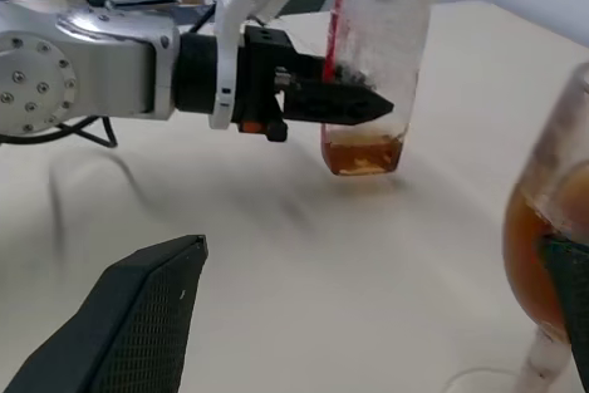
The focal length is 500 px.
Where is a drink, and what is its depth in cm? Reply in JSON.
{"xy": [351, 153], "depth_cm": 37.3}
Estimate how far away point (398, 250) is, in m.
0.323
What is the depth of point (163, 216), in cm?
33.1
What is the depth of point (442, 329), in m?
0.272
